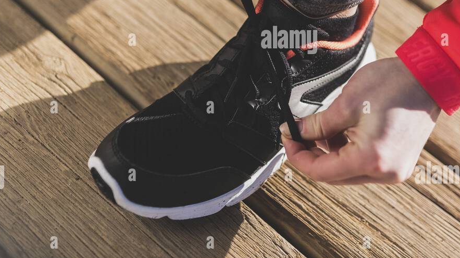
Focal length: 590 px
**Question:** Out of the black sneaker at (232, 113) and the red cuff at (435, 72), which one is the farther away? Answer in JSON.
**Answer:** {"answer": "black sneaker"}

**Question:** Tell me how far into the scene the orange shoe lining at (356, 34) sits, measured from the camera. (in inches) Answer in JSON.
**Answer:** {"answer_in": 19.2}

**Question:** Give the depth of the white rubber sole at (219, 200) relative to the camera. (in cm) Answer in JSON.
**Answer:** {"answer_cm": 46.3}

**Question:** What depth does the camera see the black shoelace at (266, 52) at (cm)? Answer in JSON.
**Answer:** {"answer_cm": 45.1}

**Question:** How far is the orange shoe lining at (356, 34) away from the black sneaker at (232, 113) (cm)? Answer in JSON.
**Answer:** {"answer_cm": 12.2}

